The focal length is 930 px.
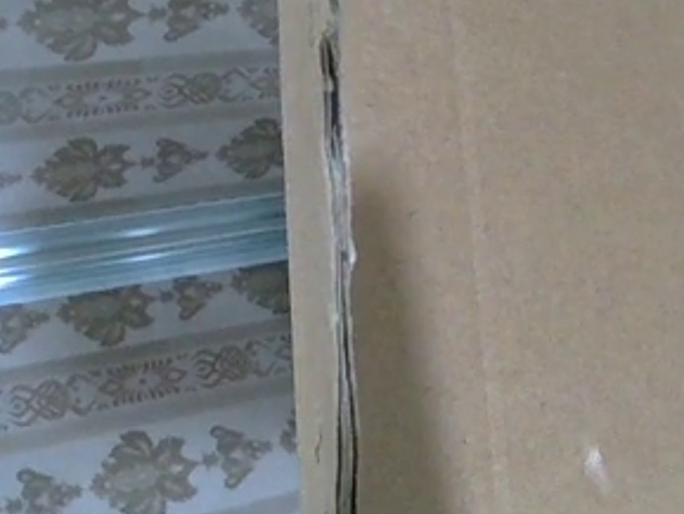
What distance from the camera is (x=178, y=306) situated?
28.58 inches

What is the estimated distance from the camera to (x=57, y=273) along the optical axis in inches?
27.78

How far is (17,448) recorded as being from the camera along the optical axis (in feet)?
2.09

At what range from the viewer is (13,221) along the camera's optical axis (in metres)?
0.69

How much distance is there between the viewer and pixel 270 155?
2.381 feet

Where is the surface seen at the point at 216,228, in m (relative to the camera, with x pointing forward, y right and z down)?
(0.744, -0.101, -0.023)

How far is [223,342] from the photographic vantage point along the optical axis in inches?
28.20

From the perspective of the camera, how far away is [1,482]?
62.2 cm

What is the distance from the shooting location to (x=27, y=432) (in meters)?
0.64

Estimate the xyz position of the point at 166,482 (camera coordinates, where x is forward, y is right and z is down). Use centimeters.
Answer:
(64.5, -12.2, 15.6)

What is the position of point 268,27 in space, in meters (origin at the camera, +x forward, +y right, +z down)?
(0.611, -0.049, -0.153)

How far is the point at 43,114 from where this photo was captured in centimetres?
61.1
